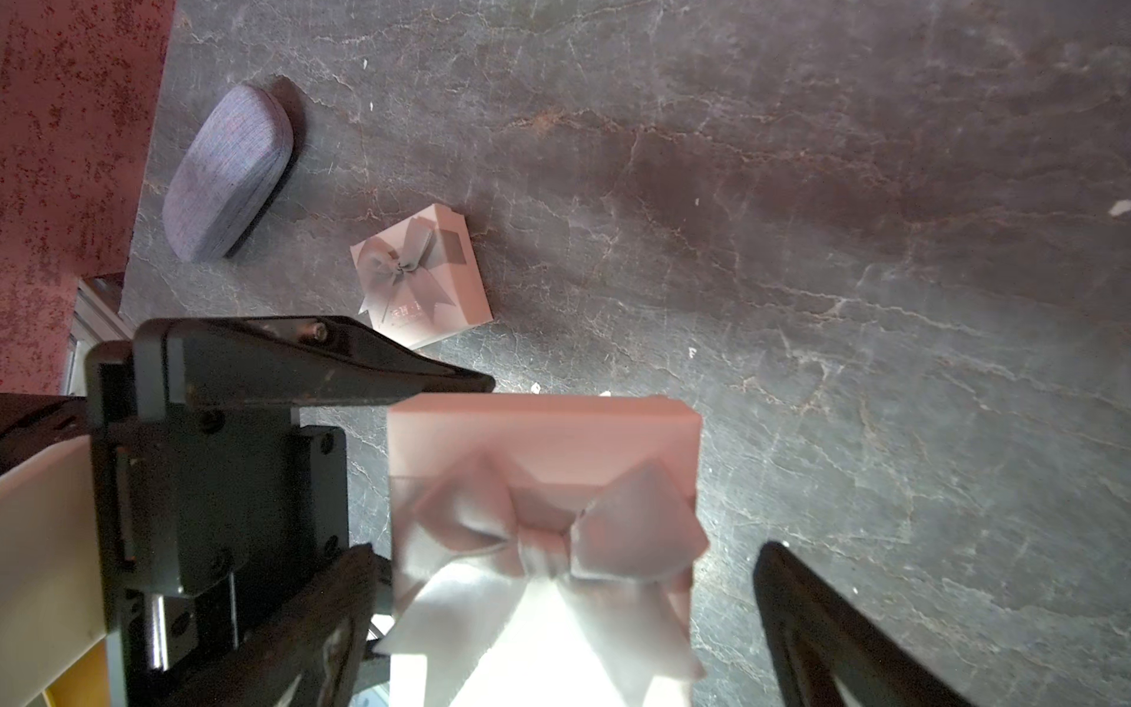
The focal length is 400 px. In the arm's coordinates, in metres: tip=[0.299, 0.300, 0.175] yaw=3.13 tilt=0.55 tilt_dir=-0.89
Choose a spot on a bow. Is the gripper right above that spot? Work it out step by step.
Bow: pixel (634, 538)
Spot straight below the gripper: (560, 572)
Gap right in the picture ≈ 0.019 m
Gap up in the picture ≈ 0.013 m
Picture right, in the arm's axes = (cos(yaw), sin(yaw)) = (cos(3.13), sin(3.13)) = (-1.000, 0.012)
Picture up, in the arm's axes = (-sin(yaw), cos(yaw)) = (-0.012, -1.000)
Move = gap right × picture right + gap up × picture up = 0.019 × (-1.000, 0.012) + 0.013 × (-0.012, -1.000) = (-0.019, -0.013) m
New position = tip + move = (0.299, 0.300) + (-0.019, -0.013) = (0.280, 0.287) m
Distance to move = √((-0.019)² + (-0.013)²) = 0.023 m
Lined up (within 0.02 m)? 0.023 ≥ 0.02, so no
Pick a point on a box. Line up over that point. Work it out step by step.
Box: pixel (418, 271)
Spot straight below the gripper: (560, 572)
Gap right in the picture ≈ -0.141 m
Gap up in the picture ≈ 0.085 m
Picture right, in the arm's axes = (cos(yaw), sin(yaw)) = (cos(3.13), sin(3.13)) = (-1.000, 0.012)
Picture up, in the arm's axes = (-sin(yaw), cos(yaw)) = (-0.012, -1.000)
Move = gap right × picture right + gap up × picture up = -0.141 × (-1.000, 0.012) + 0.085 × (-0.012, -1.000) = (0.140, -0.087) m
New position = tip + move = (0.299, 0.300) + (0.140, -0.087) = (0.439, 0.213) m
Distance to move = √(0.140² + (-0.087)²) = 0.165 m
Lined up before the move (within 0.02 m)? 0.165 ≥ 0.02, so no
